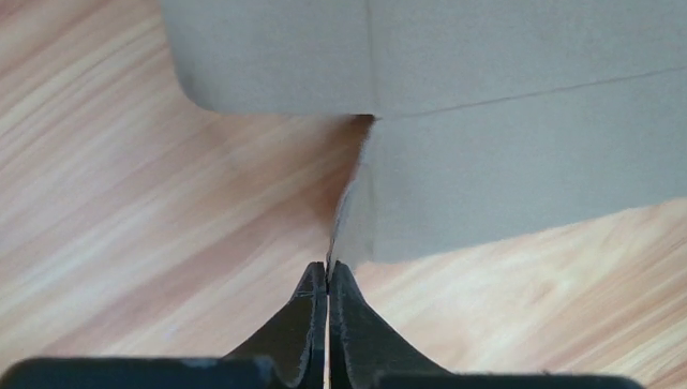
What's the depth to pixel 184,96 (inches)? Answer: 5.8
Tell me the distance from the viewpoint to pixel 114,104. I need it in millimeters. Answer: 142
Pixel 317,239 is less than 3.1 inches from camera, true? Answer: no
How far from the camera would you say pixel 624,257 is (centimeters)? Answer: 21.4
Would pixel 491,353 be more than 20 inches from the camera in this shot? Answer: no
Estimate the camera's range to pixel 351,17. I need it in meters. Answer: 0.148
